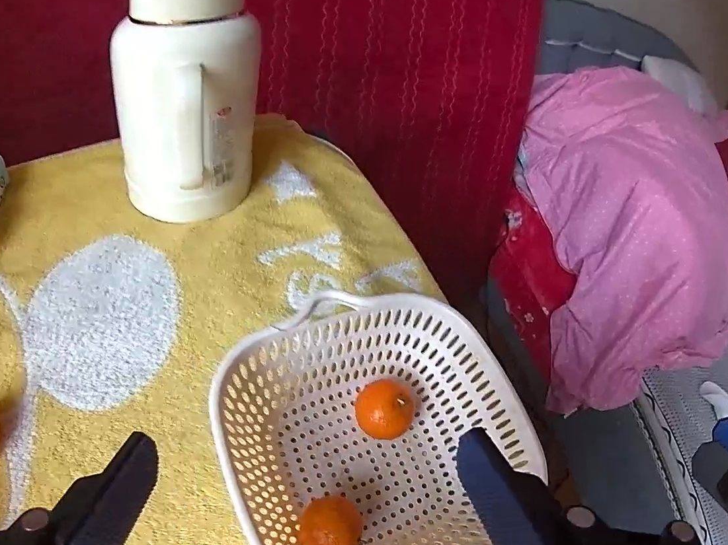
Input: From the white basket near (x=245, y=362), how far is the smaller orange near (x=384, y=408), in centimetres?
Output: Best guess: 9.2 centimetres.
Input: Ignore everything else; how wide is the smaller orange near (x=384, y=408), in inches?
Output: About 1.5 inches, judging by the image.
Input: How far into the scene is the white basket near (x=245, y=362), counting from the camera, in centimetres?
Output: About 21.7 centimetres.
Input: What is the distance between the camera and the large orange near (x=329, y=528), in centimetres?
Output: Close to 19.5 centimetres.
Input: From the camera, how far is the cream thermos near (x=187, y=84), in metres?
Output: 0.221 metres.
